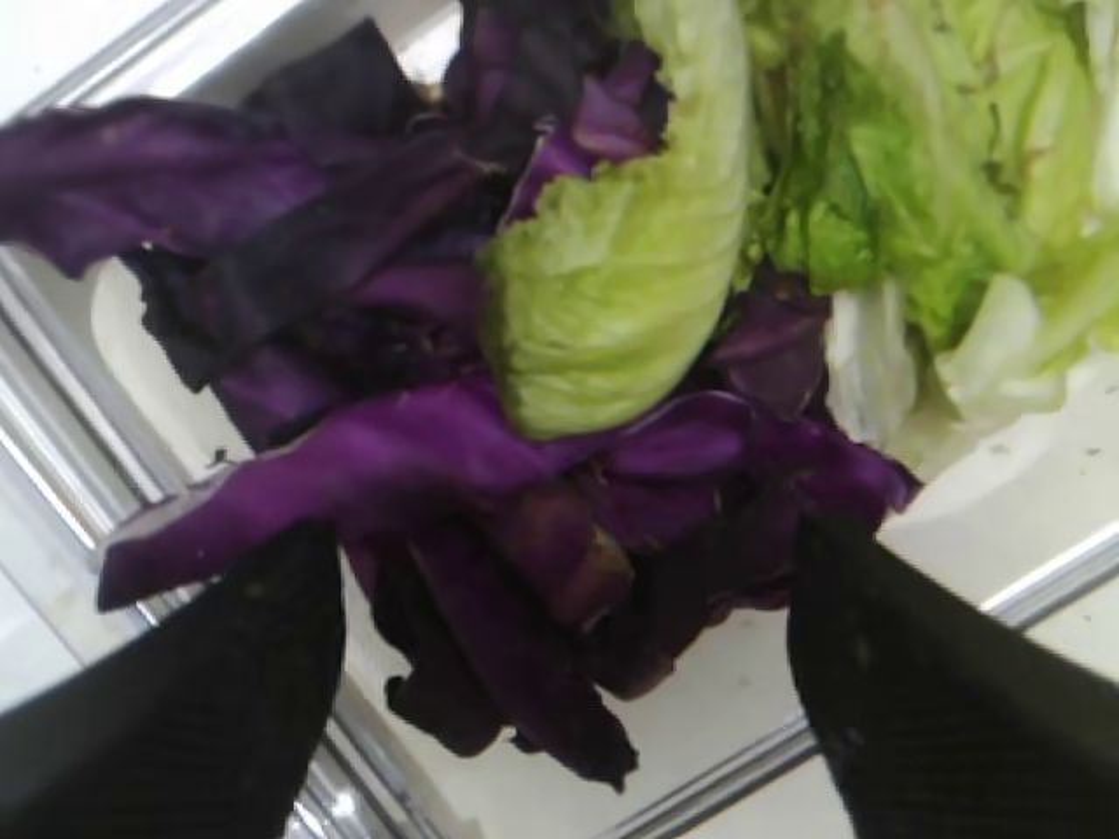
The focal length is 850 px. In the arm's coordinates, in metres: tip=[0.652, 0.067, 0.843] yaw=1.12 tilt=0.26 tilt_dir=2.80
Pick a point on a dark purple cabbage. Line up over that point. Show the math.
Dark purple cabbage: pixel (437, 472)
Going straight down, the gripper lands at: (569, 555)
Gap right in the image ≈ -0.019 m
Gap up in the image ≈ 0.014 m
Image right, in the arm's axes = (cos(yaw), sin(yaw)) = (cos(1.12), sin(1.12)) = (0.436, 0.900)
Image up, in the arm's axes = (-sin(yaw), cos(yaw)) = (-0.900, 0.436)
Move = gap right × image right + gap up × image up = -0.019 × (0.436, 0.900) + 0.014 × (-0.900, 0.436) = (-0.021, -0.011) m
Target = tip + move = (0.652, 0.067) + (-0.021, -0.011) = (0.631, 0.056) m
Length of the move = √((-0.021)² + (-0.011)²) = 0.024 m
Lined up before the move (within 0.02 m)? 0.024 ≥ 0.02, so no
